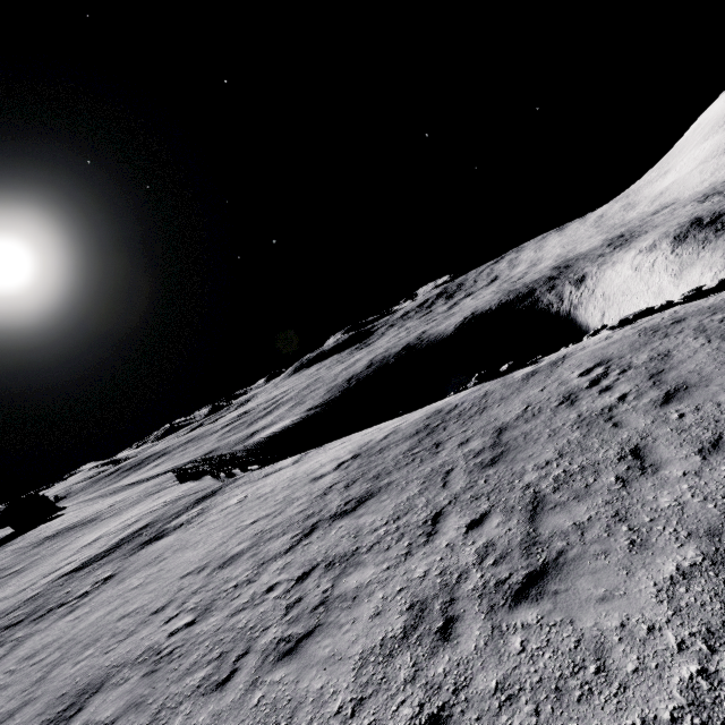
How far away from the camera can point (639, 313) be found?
17.5 meters

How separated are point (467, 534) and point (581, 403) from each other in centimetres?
538

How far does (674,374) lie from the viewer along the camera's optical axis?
29.7ft

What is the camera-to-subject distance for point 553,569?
532 centimetres

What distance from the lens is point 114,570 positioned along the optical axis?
15.9 metres

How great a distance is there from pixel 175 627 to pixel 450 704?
7698 millimetres

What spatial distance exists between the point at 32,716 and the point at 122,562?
29.9 feet

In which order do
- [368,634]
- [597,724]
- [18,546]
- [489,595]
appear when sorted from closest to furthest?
[597,724]
[489,595]
[368,634]
[18,546]

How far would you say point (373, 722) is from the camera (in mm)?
4465

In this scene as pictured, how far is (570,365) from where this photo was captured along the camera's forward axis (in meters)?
13.3

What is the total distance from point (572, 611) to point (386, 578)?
3303 mm

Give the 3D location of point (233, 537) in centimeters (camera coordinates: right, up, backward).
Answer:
(-454, -618, -1280)

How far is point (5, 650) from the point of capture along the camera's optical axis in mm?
12898

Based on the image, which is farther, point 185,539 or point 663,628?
point 185,539

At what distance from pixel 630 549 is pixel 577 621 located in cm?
135

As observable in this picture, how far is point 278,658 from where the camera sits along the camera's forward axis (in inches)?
246

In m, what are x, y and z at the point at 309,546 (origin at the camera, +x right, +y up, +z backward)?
(-1.38, -4.83, -9.51)

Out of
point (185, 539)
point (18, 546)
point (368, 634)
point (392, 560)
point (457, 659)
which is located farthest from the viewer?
point (18, 546)

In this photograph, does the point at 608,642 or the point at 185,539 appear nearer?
the point at 608,642

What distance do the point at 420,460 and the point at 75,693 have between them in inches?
392

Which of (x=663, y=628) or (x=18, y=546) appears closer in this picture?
(x=663, y=628)

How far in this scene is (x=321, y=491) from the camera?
13.1 m

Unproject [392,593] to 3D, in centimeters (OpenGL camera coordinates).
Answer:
(53, -409, -643)
